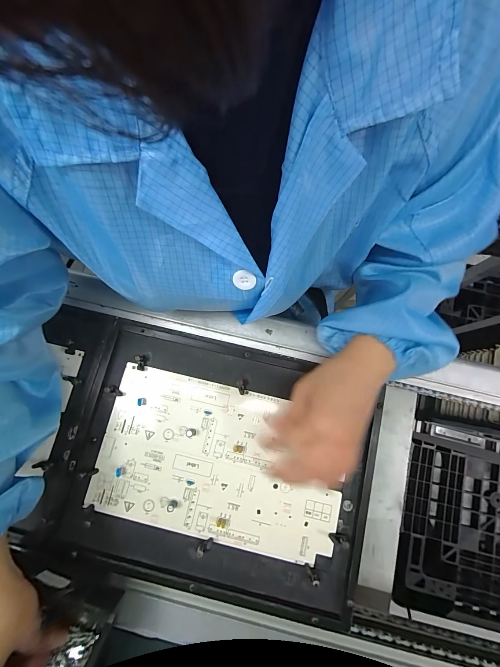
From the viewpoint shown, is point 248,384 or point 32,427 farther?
point 248,384

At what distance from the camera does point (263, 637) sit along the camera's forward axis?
0.307 meters

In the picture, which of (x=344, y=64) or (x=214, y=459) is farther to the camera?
(x=214, y=459)

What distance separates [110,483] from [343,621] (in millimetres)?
294

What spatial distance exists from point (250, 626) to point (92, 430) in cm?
27.6

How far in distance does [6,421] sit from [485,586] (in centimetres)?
119.9

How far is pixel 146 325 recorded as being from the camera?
0.380m

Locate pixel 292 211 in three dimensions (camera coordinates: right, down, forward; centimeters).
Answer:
(3.0, -8.6, 20.4)

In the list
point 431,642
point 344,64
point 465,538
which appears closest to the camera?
point 344,64

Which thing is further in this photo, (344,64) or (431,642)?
(431,642)

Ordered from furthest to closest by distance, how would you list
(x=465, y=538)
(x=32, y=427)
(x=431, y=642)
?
(x=465, y=538)
(x=431, y=642)
(x=32, y=427)

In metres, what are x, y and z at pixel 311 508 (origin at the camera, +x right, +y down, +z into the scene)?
(0.072, 0.204, 0.339)

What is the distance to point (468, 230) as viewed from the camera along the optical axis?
28.3 centimetres

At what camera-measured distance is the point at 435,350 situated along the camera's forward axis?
0.306 meters

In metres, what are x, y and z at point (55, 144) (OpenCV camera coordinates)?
(-0.113, -0.110, 0.170)

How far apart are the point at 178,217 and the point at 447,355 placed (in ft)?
0.979

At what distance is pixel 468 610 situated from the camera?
789 millimetres

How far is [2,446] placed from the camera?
247mm

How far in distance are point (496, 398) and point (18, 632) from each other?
53.3cm

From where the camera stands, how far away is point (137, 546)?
1.093 feet

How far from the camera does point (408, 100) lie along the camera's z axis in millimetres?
168

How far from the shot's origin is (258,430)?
357mm

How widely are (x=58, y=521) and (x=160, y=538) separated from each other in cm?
11.7
